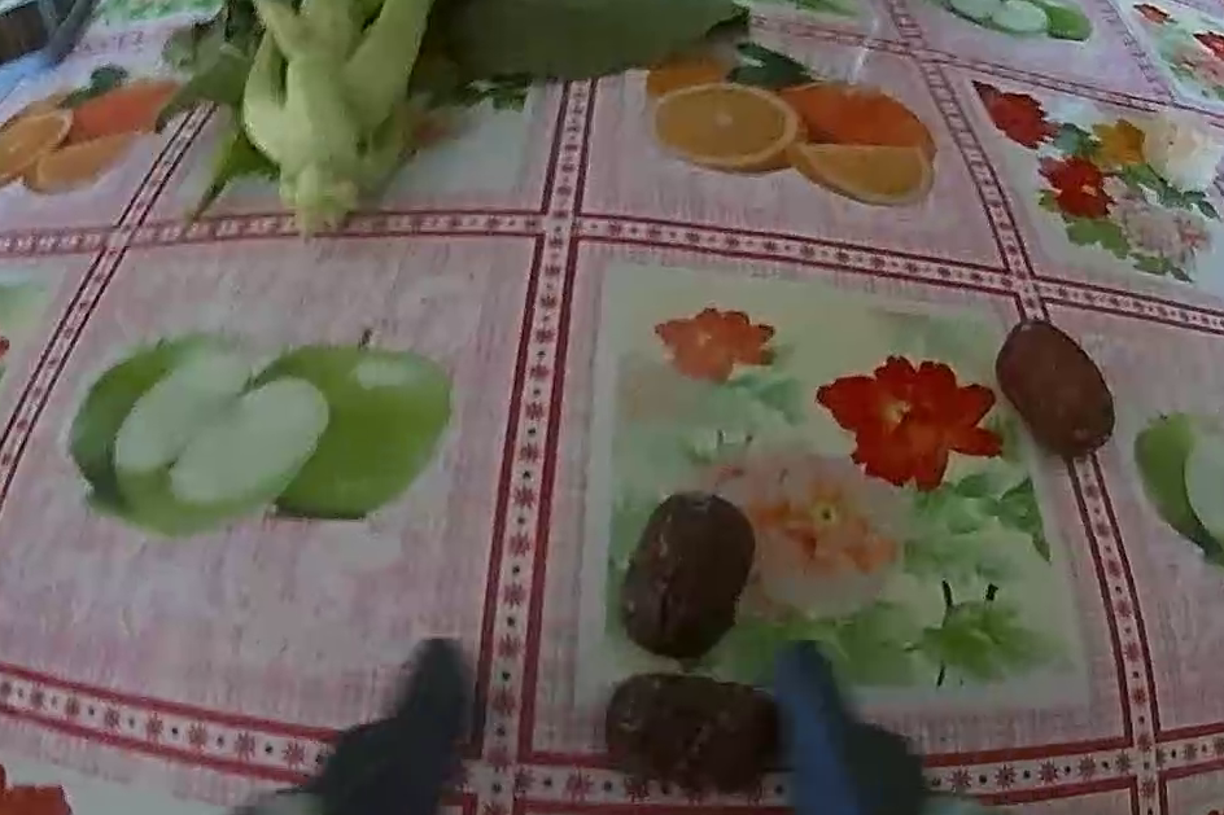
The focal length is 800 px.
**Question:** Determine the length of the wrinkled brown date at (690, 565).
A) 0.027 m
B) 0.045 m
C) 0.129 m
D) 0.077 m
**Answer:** A) 0.027 m

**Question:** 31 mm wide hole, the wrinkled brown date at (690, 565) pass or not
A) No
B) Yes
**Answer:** B) Yes

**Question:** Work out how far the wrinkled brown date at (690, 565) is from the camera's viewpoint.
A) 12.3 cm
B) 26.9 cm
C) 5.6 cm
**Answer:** A) 12.3 cm

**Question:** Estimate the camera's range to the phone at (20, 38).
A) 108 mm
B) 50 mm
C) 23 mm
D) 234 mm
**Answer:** D) 234 mm

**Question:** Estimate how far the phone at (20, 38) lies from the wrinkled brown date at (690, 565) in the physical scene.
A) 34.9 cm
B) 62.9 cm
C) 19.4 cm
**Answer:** A) 34.9 cm

